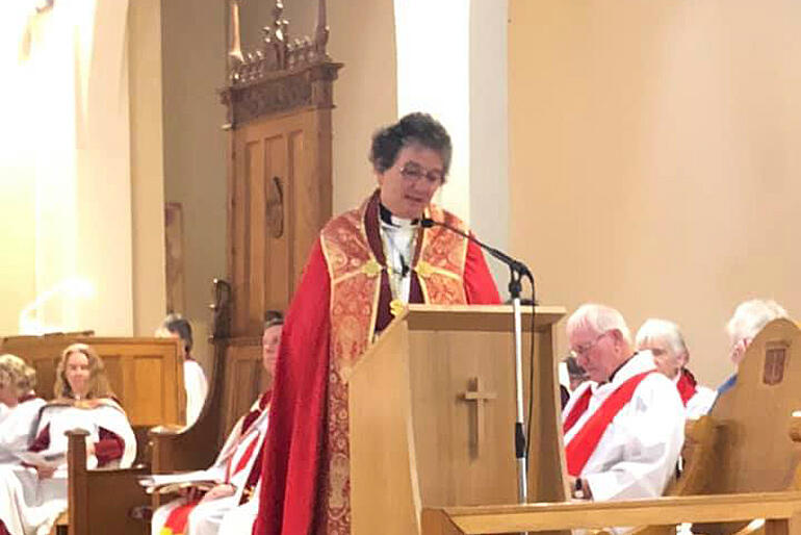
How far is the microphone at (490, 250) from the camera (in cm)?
616.6
